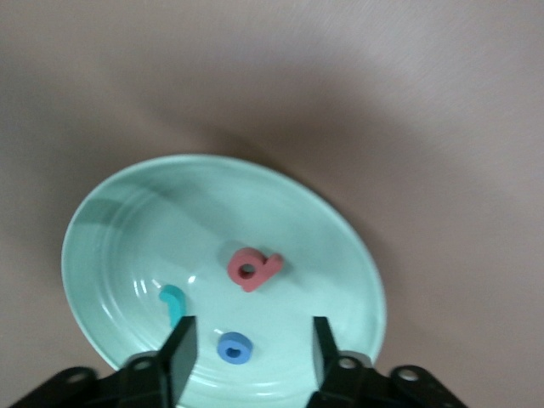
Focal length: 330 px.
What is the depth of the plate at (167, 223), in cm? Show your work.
Actual span ≈ 19.3 cm
Edge pixels: (63, 281), (380, 281)
Span in pixels = 380 - 63 = 317 px
Depth = focal length × actual span / span in pixels = 330 × 19.3 / 317 = 20.1 cm
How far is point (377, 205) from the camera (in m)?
0.185
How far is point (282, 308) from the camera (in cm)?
21.7
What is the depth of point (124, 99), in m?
0.182
